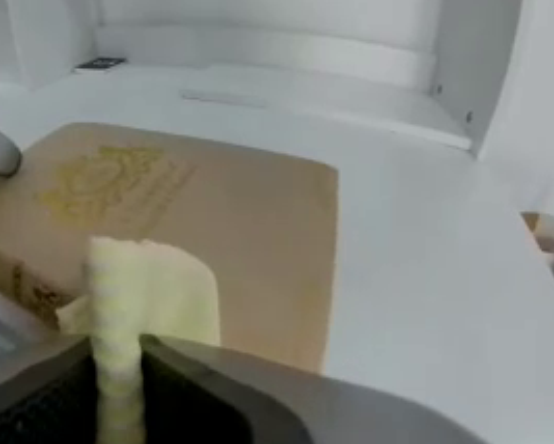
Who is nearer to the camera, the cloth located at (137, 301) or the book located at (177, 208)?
cloth
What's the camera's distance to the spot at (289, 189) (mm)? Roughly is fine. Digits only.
192
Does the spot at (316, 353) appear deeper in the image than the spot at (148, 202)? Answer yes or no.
no
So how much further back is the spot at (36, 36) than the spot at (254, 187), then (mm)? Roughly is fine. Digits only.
188
